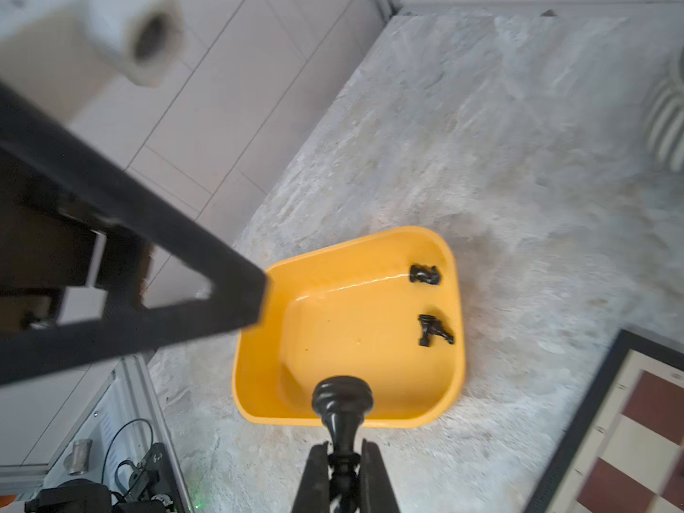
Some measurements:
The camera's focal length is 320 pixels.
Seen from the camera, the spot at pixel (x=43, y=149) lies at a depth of 69 millimetres.
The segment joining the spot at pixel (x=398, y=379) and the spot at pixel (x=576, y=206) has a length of 223 millimetres.
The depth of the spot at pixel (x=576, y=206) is 294 millimetres.
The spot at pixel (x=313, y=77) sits 598 millimetres from the camera.
